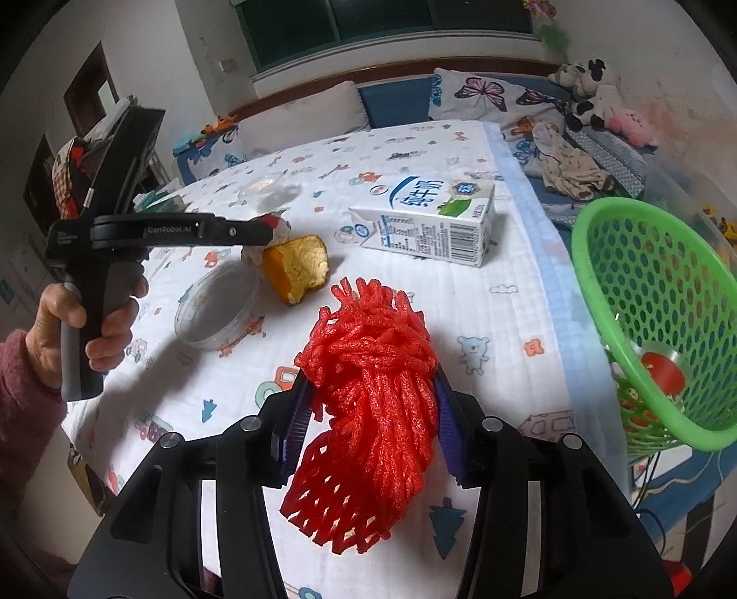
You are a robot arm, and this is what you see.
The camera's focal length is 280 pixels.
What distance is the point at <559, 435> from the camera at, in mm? 112 mm
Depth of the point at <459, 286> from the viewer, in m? 0.196 m
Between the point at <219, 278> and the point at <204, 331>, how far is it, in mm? 72 mm
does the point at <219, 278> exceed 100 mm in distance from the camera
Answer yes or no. Yes
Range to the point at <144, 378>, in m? 0.201 m
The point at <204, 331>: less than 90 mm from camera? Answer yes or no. No
